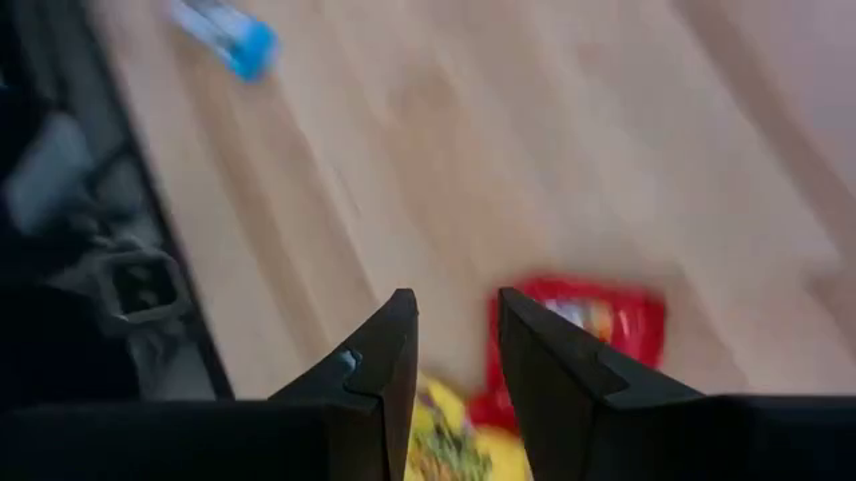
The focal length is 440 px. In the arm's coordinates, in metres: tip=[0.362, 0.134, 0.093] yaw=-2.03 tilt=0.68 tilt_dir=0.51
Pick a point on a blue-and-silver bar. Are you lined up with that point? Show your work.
Blue-and-silver bar: pixel (229, 32)
Spot straight below the gripper: (565, 283)
Error right in the image ≈ -0.193 m
Error up in the image ≈ 0.144 m
Image right, in the arm's axes = (cos(yaw), sin(yaw)) = (cos(-2.03), sin(-2.03)) = (-0.443, -0.896)
Image up, in the arm's axes = (-sin(yaw), cos(yaw)) = (0.896, -0.443)
Move = error right · image right + error up · image up = -0.193 · (-0.443, -0.896) + 0.144 · (0.896, -0.443) = (0.215, 0.109) m
New position = tip + move = (0.362, 0.134) + (0.215, 0.109) = (0.577, 0.243) m
Distance to move = √(0.215² + 0.109²) = 0.241 m
Lined up (within 0.02 m)? 0.241 ≥ 0.02, so no
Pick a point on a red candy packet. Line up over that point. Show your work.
Red candy packet: pixel (603, 321)
Spot straight below the gripper: (565, 283)
Error right in the image ≈ 0.015 m
Error up in the image ≈ -0.014 m
Image right, in the arm's axes = (cos(yaw), sin(yaw)) = (cos(-2.03), sin(-2.03)) = (-0.443, -0.896)
Image up, in the arm's axes = (-sin(yaw), cos(yaw)) = (0.896, -0.443)
Move = error right · image right + error up · image up = 0.015 · (-0.443, -0.896) + (-0.014) · (0.896, -0.443) = (-0.019, -0.007) m
New position = tip + move = (0.362, 0.134) + (-0.019, -0.007) = (0.343, 0.127) m
Distance to move = √((-0.019)² + (-0.007)²) = 0.02025 m
Lined up before the move (within 0.02 m)? 0.02025 ≥ 0.02, so no
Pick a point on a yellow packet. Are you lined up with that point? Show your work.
Yellow packet: pixel (448, 441)
Spot straight below the gripper: (565, 283)
Error right in the image ≈ -0.051 m
Error up in the image ≈ -0.075 m
Image right, in the arm's axes = (cos(yaw), sin(yaw)) = (cos(-2.03), sin(-2.03)) = (-0.443, -0.896)
Image up, in the arm's axes = (-sin(yaw), cos(yaw)) = (0.896, -0.443)
Move = error right · image right + error up · image up = -0.051 · (-0.443, -0.896) + (-0.075) · (0.896, -0.443) = (-0.045, 0.079) m
New position = tip + move = (0.362, 0.134) + (-0.045, 0.079) = (0.317, 0.213) m
Distance to move = √((-0.045)² + 0.079²) = 0.091 m
Lined up (within 0.02 m)? 0.091 ≥ 0.02, so no
